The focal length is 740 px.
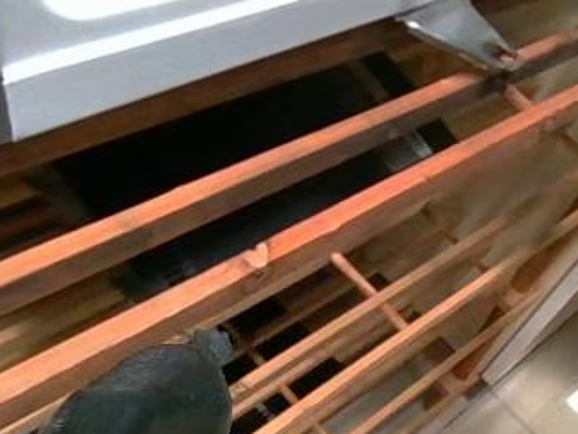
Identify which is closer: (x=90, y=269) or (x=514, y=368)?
(x=90, y=269)

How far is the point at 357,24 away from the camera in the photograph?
0.877 ft

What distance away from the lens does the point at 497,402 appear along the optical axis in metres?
0.91

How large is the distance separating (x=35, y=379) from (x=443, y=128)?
175 millimetres

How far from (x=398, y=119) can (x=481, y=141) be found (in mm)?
32

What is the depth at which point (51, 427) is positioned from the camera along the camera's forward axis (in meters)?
0.07

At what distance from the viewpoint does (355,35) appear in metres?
0.28

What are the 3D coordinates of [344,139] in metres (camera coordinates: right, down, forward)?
(0.019, -0.025, 0.243)

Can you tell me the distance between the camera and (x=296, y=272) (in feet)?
0.77

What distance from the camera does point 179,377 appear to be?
0.279ft

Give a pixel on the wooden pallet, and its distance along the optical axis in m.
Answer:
[346, 213], 0.234 m

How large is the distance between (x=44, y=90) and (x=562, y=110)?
0.616ft

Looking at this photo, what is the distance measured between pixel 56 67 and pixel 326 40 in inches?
4.47

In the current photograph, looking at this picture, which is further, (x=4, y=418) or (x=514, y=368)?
(x=514, y=368)

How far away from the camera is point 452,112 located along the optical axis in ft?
0.95

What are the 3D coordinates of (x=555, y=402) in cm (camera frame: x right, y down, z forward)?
(35.5, 24.6, 92.4)

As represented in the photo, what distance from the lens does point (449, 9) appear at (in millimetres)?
290
